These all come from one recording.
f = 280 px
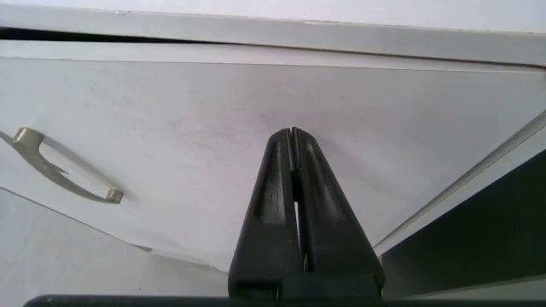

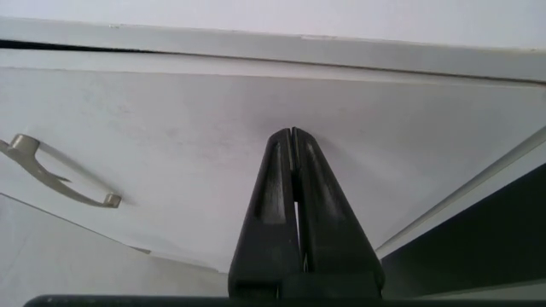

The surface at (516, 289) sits three hundred sixty-two millimetres from the camera.
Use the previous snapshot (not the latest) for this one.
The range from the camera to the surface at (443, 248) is five hundred fifty-two millimetres.
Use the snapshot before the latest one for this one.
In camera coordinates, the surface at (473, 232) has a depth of four hundred sixty-three millimetres.
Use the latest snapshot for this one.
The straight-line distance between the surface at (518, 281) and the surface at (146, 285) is nine hundred ninety millimetres.
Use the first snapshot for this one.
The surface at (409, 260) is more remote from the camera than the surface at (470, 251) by two hundred fifty-one millimetres.
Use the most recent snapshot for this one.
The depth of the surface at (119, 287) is nine hundred forty-four millimetres.
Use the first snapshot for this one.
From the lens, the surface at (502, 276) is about three hundred eighty-seven millimetres away.
